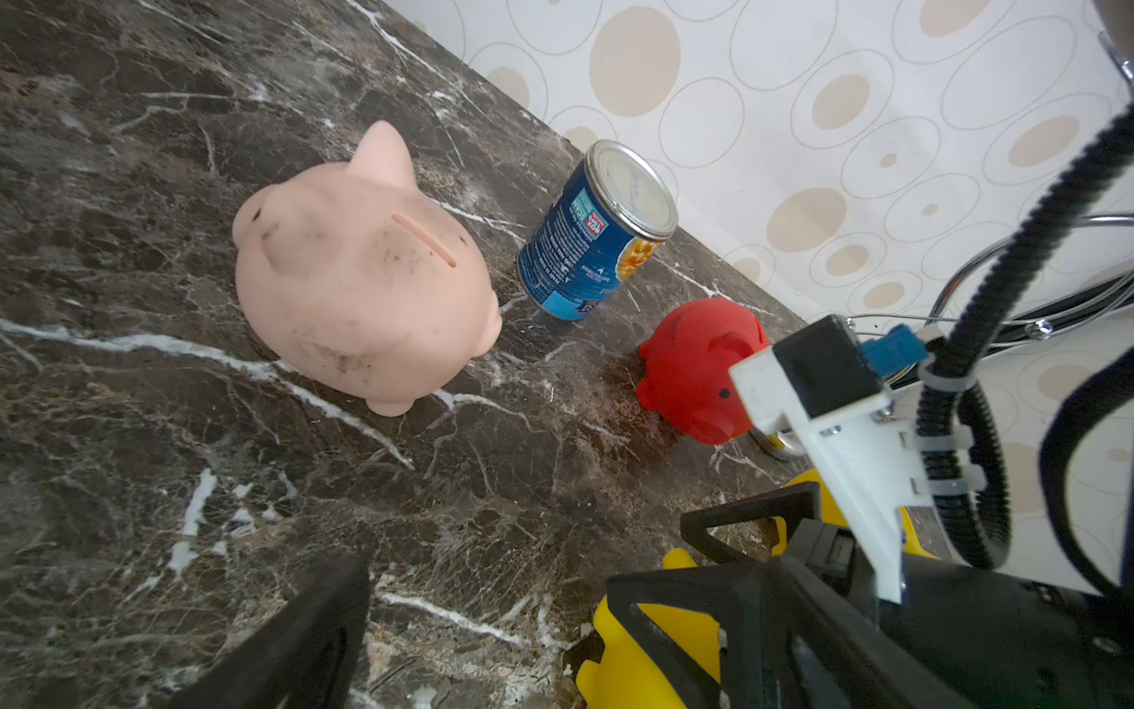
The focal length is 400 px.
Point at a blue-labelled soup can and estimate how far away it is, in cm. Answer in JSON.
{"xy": [612, 217], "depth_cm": 26.8}
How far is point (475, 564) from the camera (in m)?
0.226
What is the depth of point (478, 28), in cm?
45.4
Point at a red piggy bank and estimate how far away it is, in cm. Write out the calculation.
Location: (710, 333)
Edge pixels: (686, 434), (713, 298)
Apparent span = sqrt((713 - 686)^2 + (434 - 298)^2) = 139 px
Actual span ≈ 10.8 cm
Distance from the camera = focal length * actual span / apparent span = 400 * 10.8 / 139 = 31.1 cm
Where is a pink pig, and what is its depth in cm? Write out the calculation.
Location: (364, 289)
Edge pixels: (268, 346), (452, 217)
Apparent span = sqrt((452 - 268)^2 + (346 - 217)^2) = 225 px
Actual span ≈ 9.8 cm
Distance from the camera = focal length * actual span / apparent span = 400 * 9.8 / 225 = 17.4 cm
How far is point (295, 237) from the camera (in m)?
0.142
